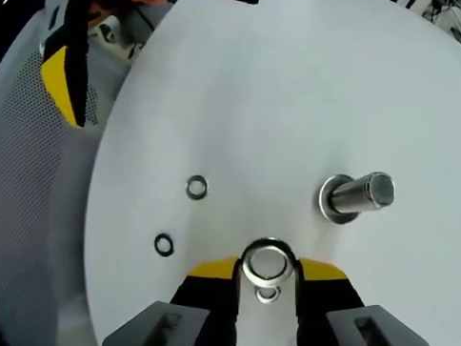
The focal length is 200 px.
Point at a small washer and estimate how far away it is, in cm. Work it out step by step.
Pixel: (194, 179)
Opposite edges: (197, 174), (197, 199)
Size in the image = 199 − 174 = 25 px
Real size ≈ 1.9 cm
Distance from the camera = focal length × real size ÷ size in the image = 200 × 1.9 ÷ 25 = 15.2 cm
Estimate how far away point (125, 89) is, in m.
0.175
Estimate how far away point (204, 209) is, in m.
0.148
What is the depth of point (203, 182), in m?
0.152
